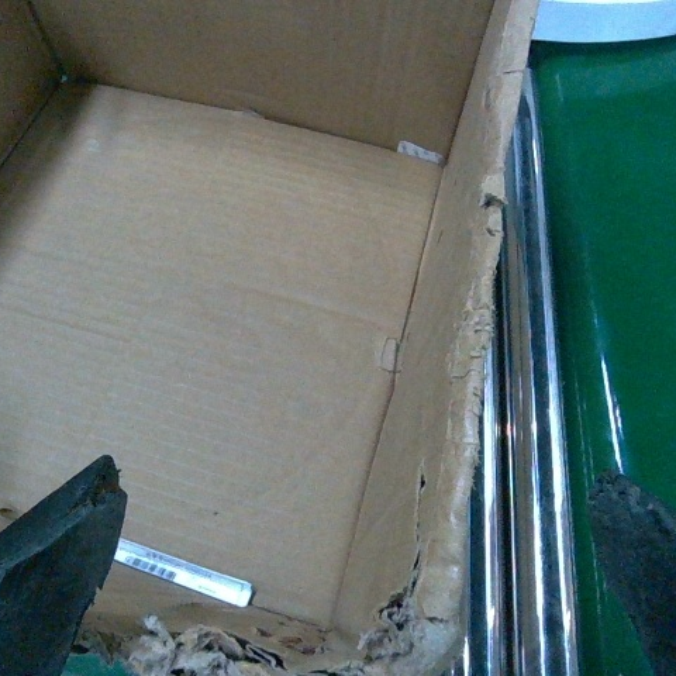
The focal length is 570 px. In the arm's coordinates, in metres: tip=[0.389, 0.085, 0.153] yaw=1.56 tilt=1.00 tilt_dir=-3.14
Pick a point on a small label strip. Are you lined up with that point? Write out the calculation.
Small label strip: at (166, 566)
Going straight down, the gripper lands at: (326, 581)
Offset right in the picture ≈ -0.079 m
Offset up in the picture ≈ 0.005 m
Picture right, in the arm's axes = (cos(yaw), sin(yaw)) = (cos(1.56), sin(1.56)) = (0.011, 1.000)
Picture up, in the arm's axes = (-sin(yaw), cos(yaw)) = (-1.000, 0.011)
Move = offset right × picture right + offset up × picture up = -0.079 × (0.011, 1.000) + 0.005 × (-1.000, 0.011) = (-0.006, -0.079) m
Goal = tip + move = (0.389, 0.085) + (-0.006, -0.079) = (0.383, 0.006) m
Distance to move = √((-0.006)² + (-0.079)²) = 0.079 m
Lined up (within 0.02 m)? 0.079 ≥ 0.02, so no
